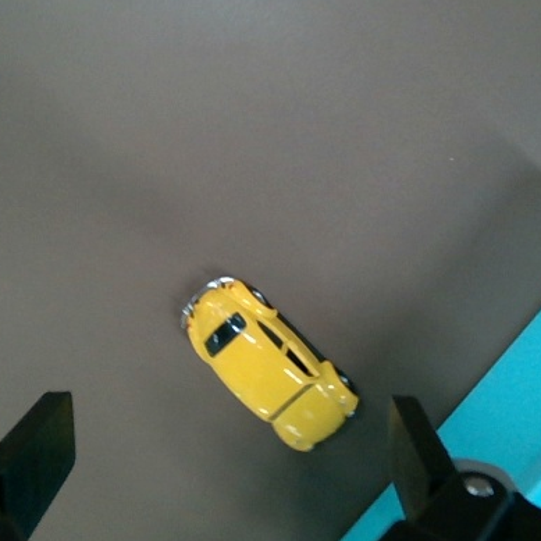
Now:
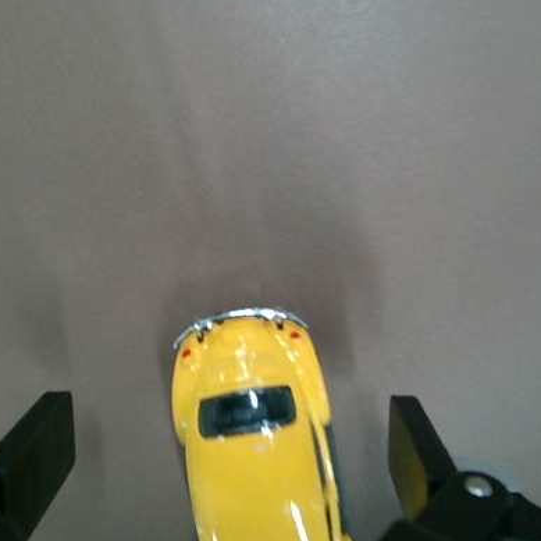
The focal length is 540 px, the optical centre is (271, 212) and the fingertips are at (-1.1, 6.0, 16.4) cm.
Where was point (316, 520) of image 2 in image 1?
[287, 363]
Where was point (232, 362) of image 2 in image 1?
[209, 317]
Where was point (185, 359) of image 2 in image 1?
[189, 329]
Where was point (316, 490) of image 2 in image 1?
[276, 351]
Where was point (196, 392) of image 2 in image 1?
[200, 340]
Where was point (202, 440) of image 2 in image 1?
[213, 358]
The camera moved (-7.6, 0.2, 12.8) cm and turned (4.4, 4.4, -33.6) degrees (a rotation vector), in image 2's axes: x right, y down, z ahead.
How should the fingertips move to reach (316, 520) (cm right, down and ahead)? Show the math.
Same point in image 1: (287, 363)
Lens distortion: small
Corrected for the turn = (287, 363) rotated by (-4.4, -4.4, 33.6) degrees = (147, 379)
Shift in x = 147 - 316 = -169 px
Pixels from centre = 147 - 271 = -124 px
Depth = (focal length * move right - pixels from centre * move ahead) / shift = (540 * (-7.6) - (-124) * 12.8) / (-169) = (-4104 - (-1587.2)) / (-169) = -2516.8 / (-169) = 14.9 cm
Right of the camera = (x - centre x) * depth / focal length = (316 - 271) * 14.9 / 540 = 1.2 cm
Down from the camera = (y - centre y) * depth / focal length = (520 - 212) * 14.9 / 540 = 8.5 cm
Offset = (right, down, depth) - fingertips = (1.2, 8.5, 14.9) - (-1.1, 6.0, 16.4) = (2.3, 2.5, -1.5) cm
Is that point where the fingertips would close? no
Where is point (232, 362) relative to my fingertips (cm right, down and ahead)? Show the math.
Same point in image 1: (209, 317)
Lens distortion: small
Corrected for the turn = (209, 317) rotated by (-4.4, -4.4, 33.6) degrees = (106, 294)
Shift in x = 106 - 232 = -126 px
Pixels from centre = 106 - 271 = -165 px
Depth = (focal length * move right - pixels from centre * move ahead) / shift = (540 * (-7.6) - (-165) * 12.8) / (-126) = (-4104 - (-2112)) / (-126) = -1992 / (-126) = 15.8 cm
Right of the camera = (x - centre x) * depth / focal length = (232 - 271) * 15.8 / 540 = -1.1 cm
Down from the camera = (y - centre y) * depth / focal length = (362 - 212) * 15.8 / 540 = 4.4 cm
Offset = (right, down, depth) - fingertips = (-1.1, 4.4, 15.8) - (-1.1, 6.0, 16.4) = (0.0, -1.6, -0.6) cm
Is that point where the fingertips would close? maybe
